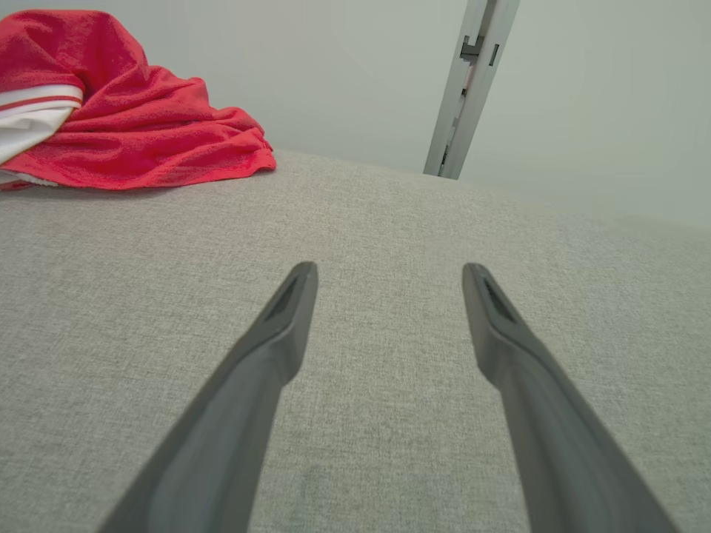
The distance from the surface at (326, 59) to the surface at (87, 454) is 63 centimeters.
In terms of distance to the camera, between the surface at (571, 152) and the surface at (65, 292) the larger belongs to the surface at (571, 152).
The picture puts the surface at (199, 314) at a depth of 21 centimeters.
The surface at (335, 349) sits 21 centimeters from the camera.
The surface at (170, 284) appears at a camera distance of 23 centimeters.
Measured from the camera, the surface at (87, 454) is 16 centimeters away.
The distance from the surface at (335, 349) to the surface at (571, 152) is 72 centimeters.
